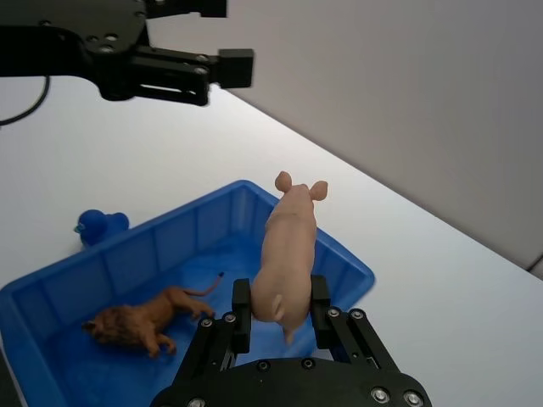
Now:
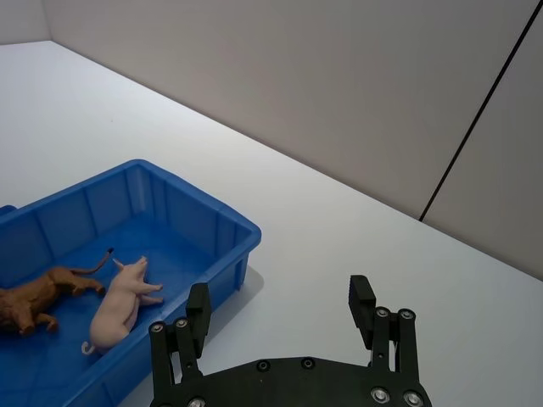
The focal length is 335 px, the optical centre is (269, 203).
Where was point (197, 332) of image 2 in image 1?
on the gripper
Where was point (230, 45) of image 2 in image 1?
[332, 62]
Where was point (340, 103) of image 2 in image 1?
[449, 135]
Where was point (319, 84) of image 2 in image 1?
[428, 112]
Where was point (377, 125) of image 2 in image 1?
[491, 162]
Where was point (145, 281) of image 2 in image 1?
hidden
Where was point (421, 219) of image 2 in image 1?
[529, 269]
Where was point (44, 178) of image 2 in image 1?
[145, 184]
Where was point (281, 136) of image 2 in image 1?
[373, 160]
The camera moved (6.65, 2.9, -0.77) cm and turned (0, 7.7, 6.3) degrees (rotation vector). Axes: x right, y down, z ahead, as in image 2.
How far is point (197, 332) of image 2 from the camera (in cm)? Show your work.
In image 1: it moves with the camera, so can't triangulate
Estimated depth ≈ 14.4 cm
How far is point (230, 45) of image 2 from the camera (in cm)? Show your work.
In image 1: (332, 62)
Lens distortion: small
Corrected for the turn = (332, 62) rotated by (0, -7.7, -6.3) degrees = (271, 60)
Parallax in x = 271 − 230 = 41 px
Pixels from centre = 271 − 269 = 2 px
Depth = (focal length × move right − pixels from centre × move ahead) ÷ parallax = (335 × 6.65 − 2 × (-0.77)) ÷ 41 = (2227.75 − (-1.54)) ÷ 41 = 2229.29 ÷ 41 = 54.4 cm
